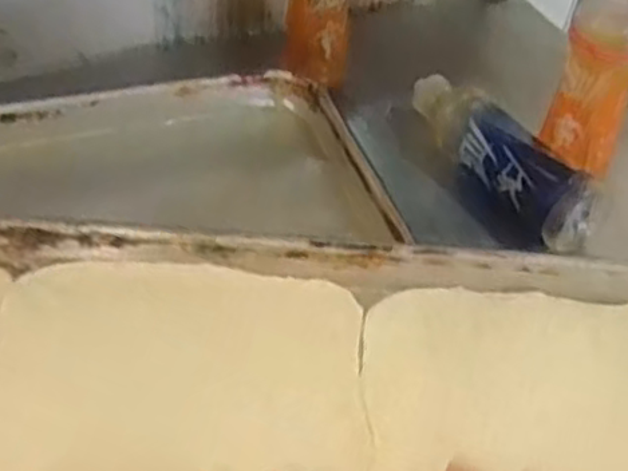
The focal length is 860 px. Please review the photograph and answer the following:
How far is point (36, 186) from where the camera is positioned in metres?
0.594

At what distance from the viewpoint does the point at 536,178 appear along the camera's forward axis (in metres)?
0.737

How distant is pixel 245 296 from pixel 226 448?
9.3 cm

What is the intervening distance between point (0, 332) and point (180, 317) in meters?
0.090

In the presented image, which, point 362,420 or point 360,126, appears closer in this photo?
point 362,420

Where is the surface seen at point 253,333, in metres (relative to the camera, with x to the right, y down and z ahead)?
(-0.032, 0.052, 0.457)

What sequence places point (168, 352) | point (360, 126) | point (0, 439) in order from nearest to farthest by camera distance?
point (0, 439)
point (168, 352)
point (360, 126)

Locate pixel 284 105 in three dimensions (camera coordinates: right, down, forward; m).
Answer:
(-0.022, -0.097, 0.639)

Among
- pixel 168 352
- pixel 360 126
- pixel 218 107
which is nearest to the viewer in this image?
pixel 168 352

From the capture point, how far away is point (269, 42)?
40.41 inches

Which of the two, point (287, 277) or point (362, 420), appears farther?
point (287, 277)

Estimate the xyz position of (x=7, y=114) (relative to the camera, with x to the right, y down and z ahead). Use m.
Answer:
(-0.208, -0.082, 0.588)

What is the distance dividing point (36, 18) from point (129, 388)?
0.582 meters

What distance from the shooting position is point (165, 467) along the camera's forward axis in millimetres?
401

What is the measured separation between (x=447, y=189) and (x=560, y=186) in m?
0.114

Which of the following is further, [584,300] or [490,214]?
[490,214]

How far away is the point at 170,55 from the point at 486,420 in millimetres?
695

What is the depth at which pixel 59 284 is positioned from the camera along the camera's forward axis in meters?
0.466

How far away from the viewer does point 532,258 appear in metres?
0.470

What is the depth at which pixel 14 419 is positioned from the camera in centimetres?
40.9

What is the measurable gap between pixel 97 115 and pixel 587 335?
0.360m

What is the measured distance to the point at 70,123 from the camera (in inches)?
23.63

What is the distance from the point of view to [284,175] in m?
0.613
